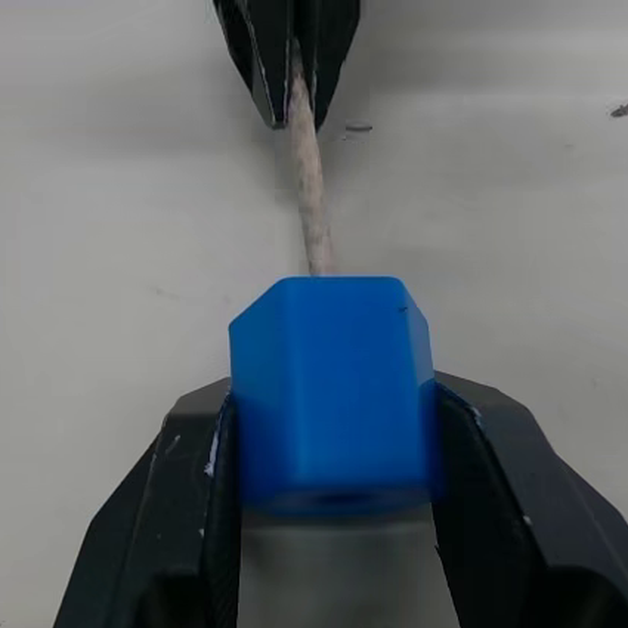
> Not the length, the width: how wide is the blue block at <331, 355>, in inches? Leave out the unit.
1.1
